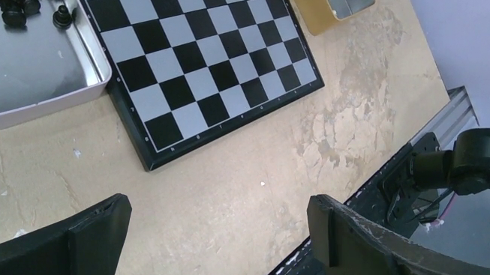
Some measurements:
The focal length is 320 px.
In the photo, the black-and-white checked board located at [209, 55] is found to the left of the gripper.
